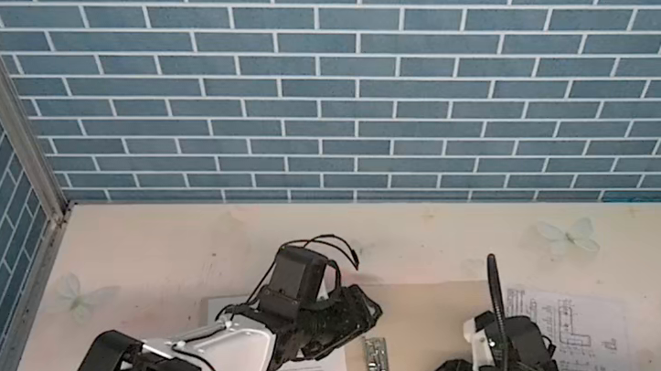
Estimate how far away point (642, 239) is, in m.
1.22
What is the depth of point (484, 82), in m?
1.08
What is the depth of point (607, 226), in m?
1.24
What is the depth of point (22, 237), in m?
1.18
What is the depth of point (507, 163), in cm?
120.9
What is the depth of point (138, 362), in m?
0.57
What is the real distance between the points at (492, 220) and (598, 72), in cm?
30.6
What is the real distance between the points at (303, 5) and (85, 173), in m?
0.53
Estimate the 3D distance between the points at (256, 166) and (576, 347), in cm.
62.9
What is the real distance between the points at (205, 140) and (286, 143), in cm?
14.1
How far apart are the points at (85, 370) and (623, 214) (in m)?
1.02
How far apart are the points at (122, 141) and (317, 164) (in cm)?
34.3
